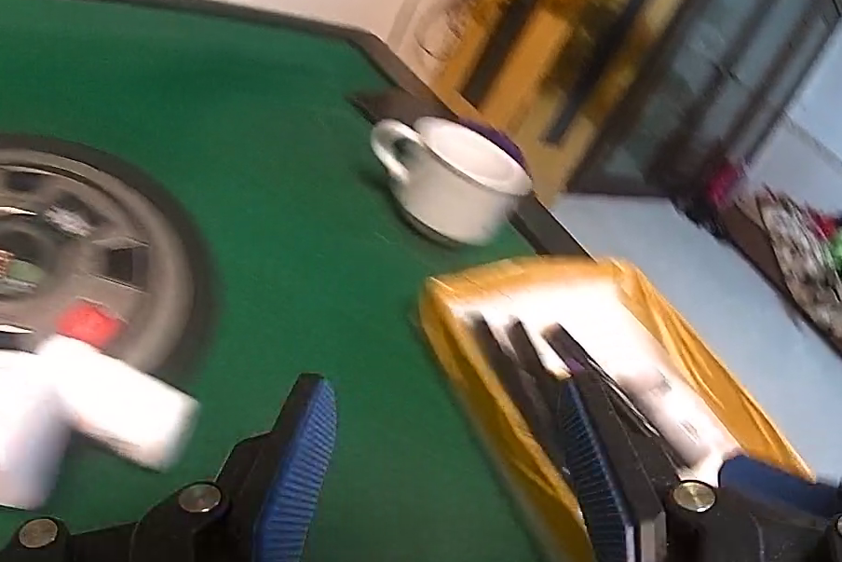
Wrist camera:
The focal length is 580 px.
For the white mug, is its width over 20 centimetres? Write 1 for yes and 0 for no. 0
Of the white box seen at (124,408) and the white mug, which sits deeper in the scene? The white mug
